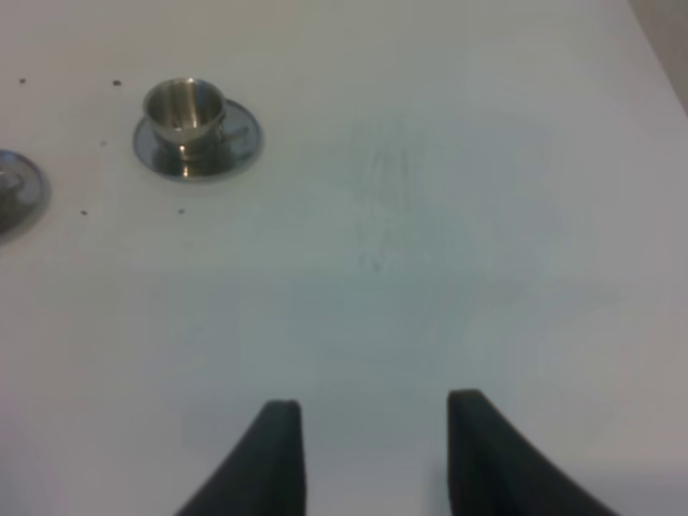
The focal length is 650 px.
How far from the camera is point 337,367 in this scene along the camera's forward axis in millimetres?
401

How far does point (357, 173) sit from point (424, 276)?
0.355 ft

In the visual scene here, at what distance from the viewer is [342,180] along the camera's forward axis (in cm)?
50.3

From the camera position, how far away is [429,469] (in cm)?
36.4

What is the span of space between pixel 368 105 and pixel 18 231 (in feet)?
0.944

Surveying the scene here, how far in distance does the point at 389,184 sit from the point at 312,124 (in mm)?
91

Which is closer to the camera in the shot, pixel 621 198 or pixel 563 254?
pixel 563 254

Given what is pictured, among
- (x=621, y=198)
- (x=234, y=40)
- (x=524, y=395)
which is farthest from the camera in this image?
(x=234, y=40)

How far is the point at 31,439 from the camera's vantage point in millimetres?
364

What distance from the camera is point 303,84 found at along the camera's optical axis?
0.572 meters

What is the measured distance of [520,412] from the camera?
0.389 meters

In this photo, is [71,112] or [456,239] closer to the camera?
[456,239]

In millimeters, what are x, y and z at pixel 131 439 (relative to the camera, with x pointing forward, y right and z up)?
(367, -119, -100)

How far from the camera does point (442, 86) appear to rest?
1.901 feet

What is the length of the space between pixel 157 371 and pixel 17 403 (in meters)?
0.078

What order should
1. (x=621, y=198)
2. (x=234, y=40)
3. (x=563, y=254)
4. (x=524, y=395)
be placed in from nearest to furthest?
(x=524, y=395) → (x=563, y=254) → (x=621, y=198) → (x=234, y=40)

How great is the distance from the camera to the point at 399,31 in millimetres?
628

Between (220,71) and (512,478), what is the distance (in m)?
0.544

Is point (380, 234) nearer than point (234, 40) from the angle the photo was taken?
Yes

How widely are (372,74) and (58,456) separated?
39.7 cm

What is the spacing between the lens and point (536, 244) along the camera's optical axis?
47.0 centimetres

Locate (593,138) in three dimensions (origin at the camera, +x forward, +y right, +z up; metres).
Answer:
(0.547, 0.205, 0.100)

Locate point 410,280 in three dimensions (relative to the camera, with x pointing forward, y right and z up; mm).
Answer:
(445, 43, -14)
